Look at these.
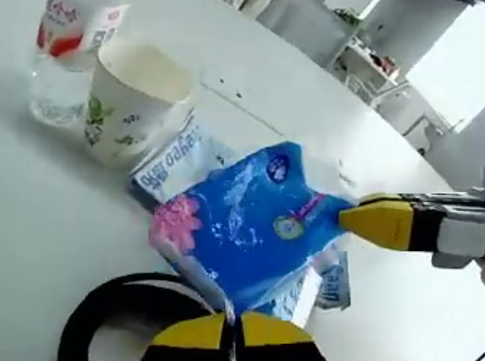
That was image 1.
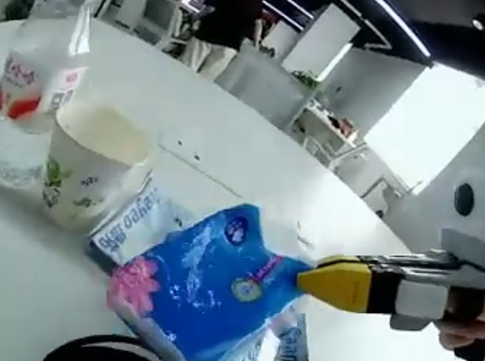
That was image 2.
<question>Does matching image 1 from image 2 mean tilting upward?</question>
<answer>no</answer>
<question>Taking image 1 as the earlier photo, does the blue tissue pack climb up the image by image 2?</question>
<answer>no</answer>
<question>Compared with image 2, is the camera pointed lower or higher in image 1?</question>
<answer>lower</answer>
